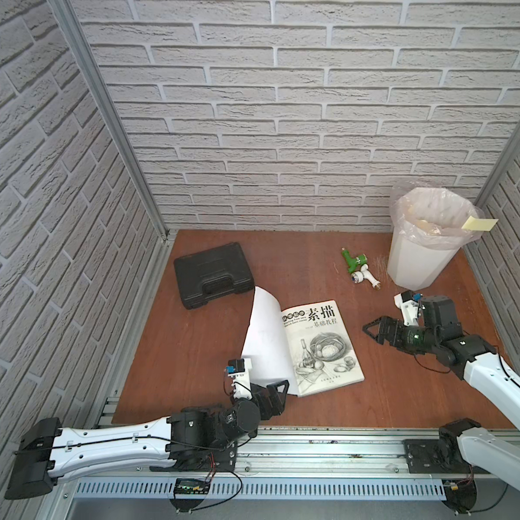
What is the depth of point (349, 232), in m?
1.246
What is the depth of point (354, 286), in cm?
107.2
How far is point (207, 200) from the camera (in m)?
1.154
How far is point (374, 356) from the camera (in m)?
0.924
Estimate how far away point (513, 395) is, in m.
0.492
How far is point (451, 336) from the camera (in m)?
0.643
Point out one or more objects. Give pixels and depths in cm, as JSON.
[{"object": "white trash bin", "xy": [427, 238], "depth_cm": 84.3}, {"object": "black plastic tool case", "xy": [203, 277], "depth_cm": 102.1}, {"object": "green plastic tap", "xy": [355, 264], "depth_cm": 111.7}, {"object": "yellow note on bin", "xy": [473, 224], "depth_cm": 87.8}, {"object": "white plastic tap", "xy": [364, 273], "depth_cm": 108.3}]
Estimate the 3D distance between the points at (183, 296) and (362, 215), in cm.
70.4
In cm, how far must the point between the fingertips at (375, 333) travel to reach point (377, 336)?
9.4
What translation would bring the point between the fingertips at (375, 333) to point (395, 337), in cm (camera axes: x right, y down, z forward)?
2.1, -1.5, -10.7
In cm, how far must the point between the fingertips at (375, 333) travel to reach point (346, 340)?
12.3
